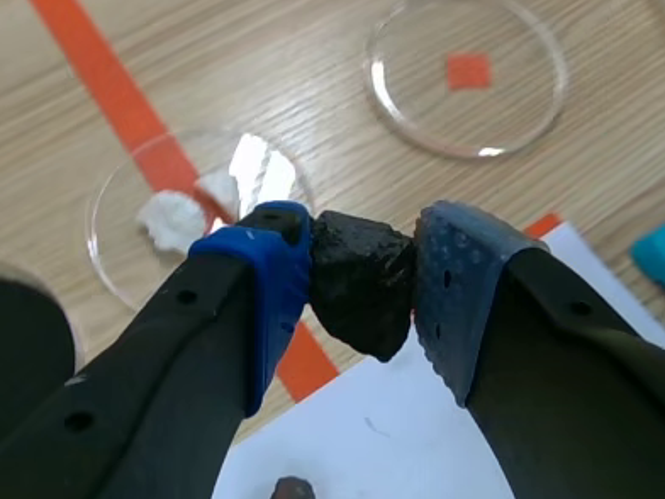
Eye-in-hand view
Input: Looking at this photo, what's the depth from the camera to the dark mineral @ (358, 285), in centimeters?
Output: Around 14.8 centimeters
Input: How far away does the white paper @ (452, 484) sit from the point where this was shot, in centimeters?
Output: Around 23.8 centimeters
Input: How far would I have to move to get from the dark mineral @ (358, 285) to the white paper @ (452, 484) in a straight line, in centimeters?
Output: Around 12.2 centimeters
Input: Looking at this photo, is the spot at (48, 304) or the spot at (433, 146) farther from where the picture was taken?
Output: The spot at (433, 146)
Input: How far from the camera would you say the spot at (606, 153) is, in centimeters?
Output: Around 29.9 centimeters
